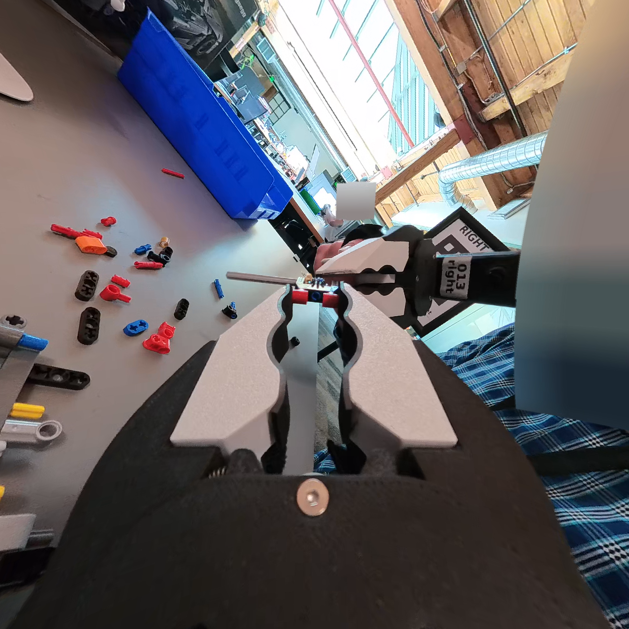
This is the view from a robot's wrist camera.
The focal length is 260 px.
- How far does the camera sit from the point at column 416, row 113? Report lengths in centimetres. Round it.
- 447 centimetres or so.
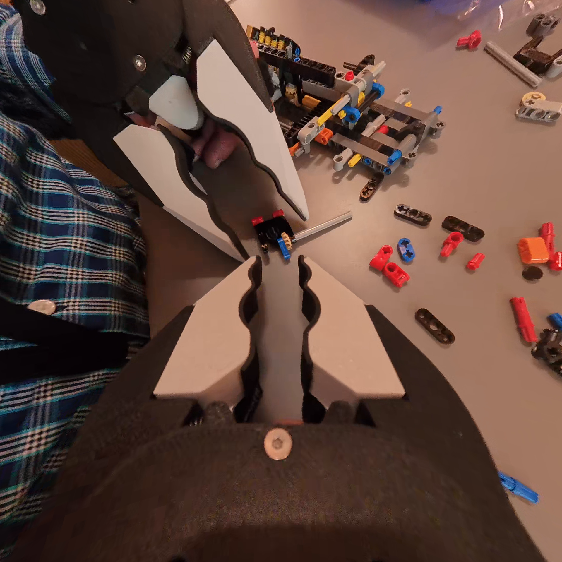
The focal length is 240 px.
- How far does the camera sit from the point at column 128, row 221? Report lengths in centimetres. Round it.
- 19 centimetres or so.
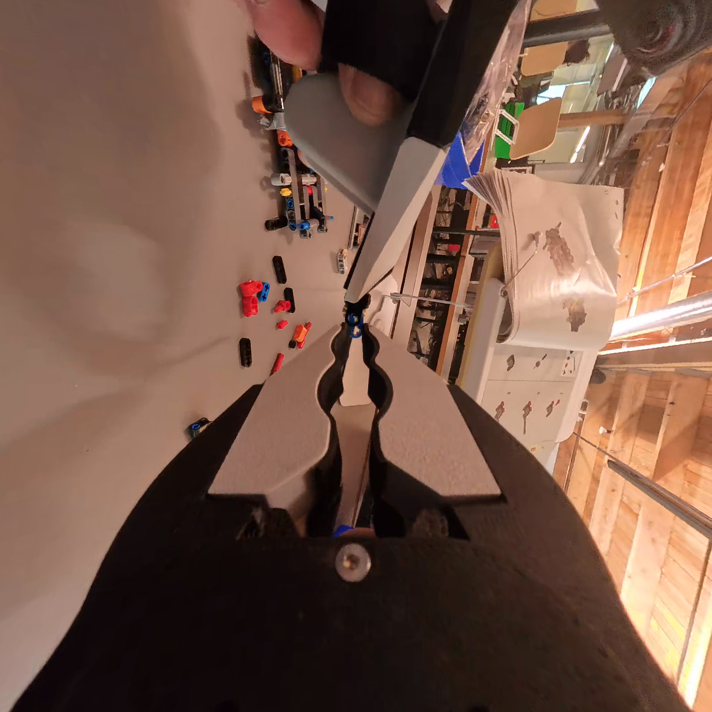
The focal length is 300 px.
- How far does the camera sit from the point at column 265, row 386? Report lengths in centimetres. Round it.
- 9 centimetres or so.
